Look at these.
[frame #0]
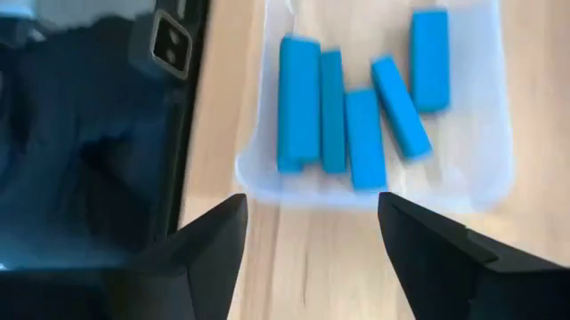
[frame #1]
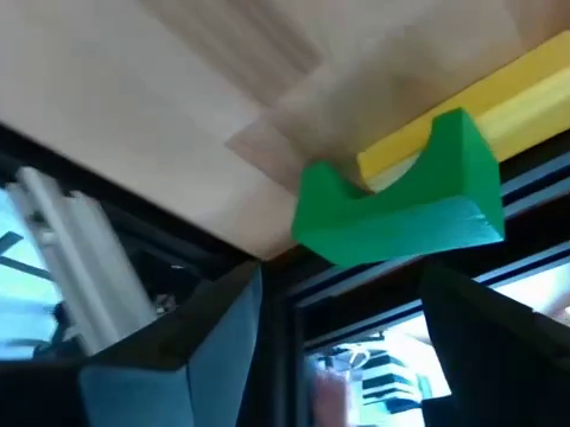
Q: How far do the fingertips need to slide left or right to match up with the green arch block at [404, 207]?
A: 0.015 m to the right
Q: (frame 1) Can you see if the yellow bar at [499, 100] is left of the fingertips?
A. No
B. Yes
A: A
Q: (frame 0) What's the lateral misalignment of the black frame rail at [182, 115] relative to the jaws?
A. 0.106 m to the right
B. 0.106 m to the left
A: B
